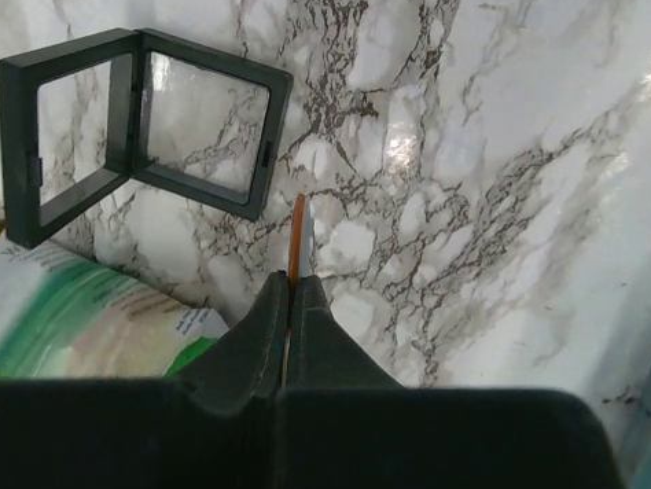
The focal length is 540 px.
Prompt: Give the depth of the point at (21, 40) relative to the camera.
Response: 241 mm

Prompt: Is the point at (7, 348) farther from the camera than the point at (113, 264)?
Response: No

Prompt: Find which of the point at (180, 301) and the point at (610, 173) lies farther from the camera.
Response: The point at (180, 301)

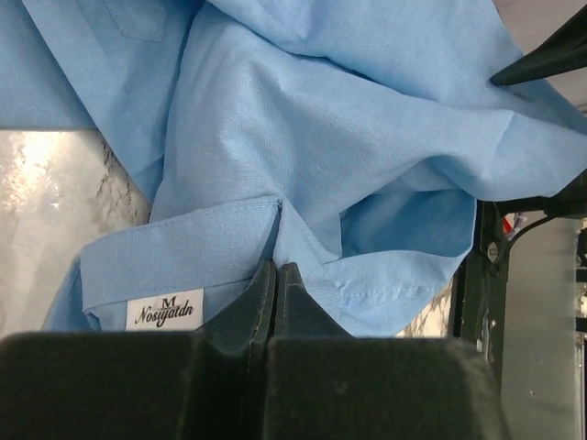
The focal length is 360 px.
Prompt: Give the depth of the point at (552, 105) relative to the camera.
Response: 201 mm

Prompt: Is the point at (119, 152) farther from the camera than the point at (448, 137)?
Response: Yes

Prompt: Find which of the point at (159, 126) and the point at (569, 339) lies farther from the camera.
Response: The point at (569, 339)

